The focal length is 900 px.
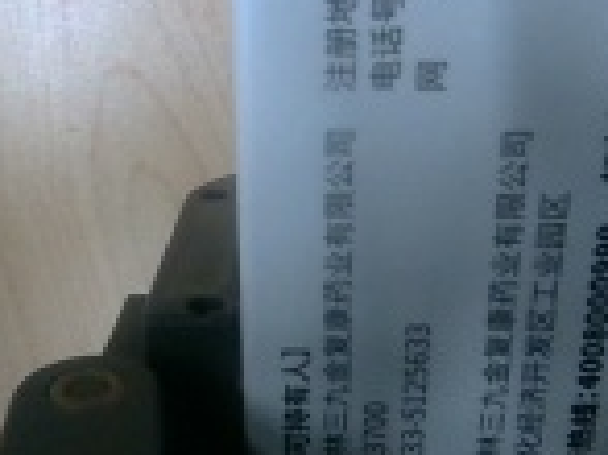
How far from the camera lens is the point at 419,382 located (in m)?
0.07

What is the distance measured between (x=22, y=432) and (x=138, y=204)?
12.6 centimetres

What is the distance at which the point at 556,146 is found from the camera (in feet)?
0.21

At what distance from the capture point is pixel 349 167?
66 millimetres

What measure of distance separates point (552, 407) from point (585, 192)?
0.02 m

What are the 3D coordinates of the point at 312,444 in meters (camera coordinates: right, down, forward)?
(0.001, 0.018, 0.076)

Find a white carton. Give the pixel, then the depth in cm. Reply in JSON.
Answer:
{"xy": [440, 122], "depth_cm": 6.4}

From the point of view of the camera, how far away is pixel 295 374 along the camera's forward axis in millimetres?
73

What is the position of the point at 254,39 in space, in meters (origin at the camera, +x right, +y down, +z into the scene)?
(-0.003, -0.013, 0.063)

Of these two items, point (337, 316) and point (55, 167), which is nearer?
point (337, 316)

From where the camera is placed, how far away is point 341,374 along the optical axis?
0.07 meters

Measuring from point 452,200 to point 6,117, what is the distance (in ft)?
0.46

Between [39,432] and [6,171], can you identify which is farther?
[6,171]

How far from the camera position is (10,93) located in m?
0.18

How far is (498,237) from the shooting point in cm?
6.8

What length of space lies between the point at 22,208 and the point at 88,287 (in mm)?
23

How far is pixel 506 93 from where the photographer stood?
0.06 meters
